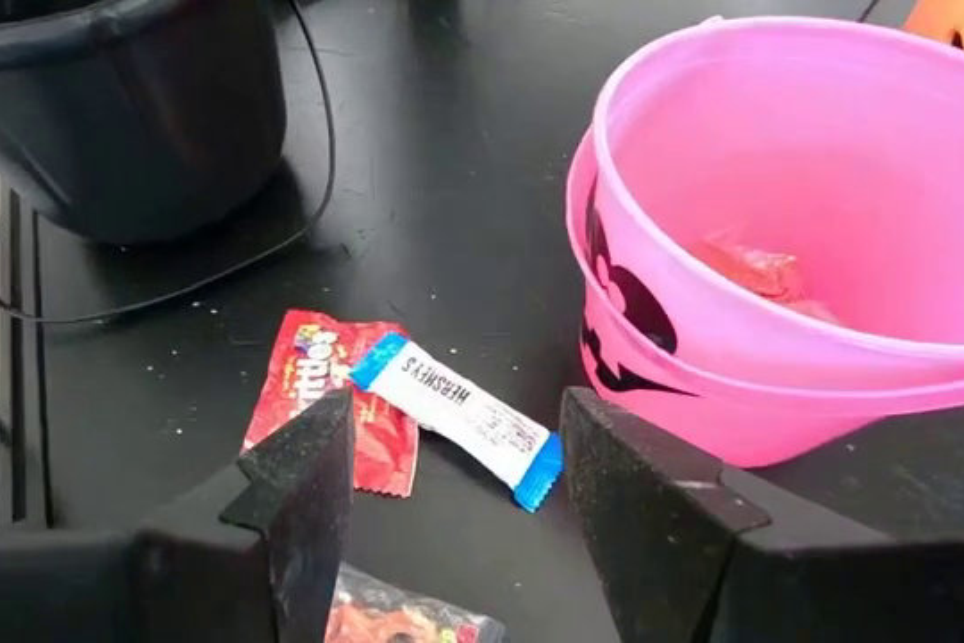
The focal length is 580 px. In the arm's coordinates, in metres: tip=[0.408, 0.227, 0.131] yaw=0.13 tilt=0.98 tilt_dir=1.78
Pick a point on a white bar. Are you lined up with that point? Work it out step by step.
White bar: pixel (457, 420)
Going straight down, the gripper lands at: (479, 572)
Gap right in the image ≈ -0.005 m
Gap up in the image ≈ 0.056 m
Image right, in the arm's axes = (cos(yaw), sin(yaw)) = (cos(0.13), sin(0.13)) = (0.992, 0.130)
Image up, in the arm's axes = (-sin(yaw), cos(yaw)) = (-0.130, 0.992)
Move = gap right × image right + gap up × image up = -0.005 × (0.992, 0.130) + 0.056 × (-0.130, 0.992) = (-0.012, 0.055) m
Goal = tip + move = (0.408, 0.227) + (-0.012, 0.055) = (0.396, 0.282) m
Length of the move = √((-0.012)² + 0.055²) = 0.056 m
Lined up (within 0.02 m)? 0.056 ≥ 0.02, so no
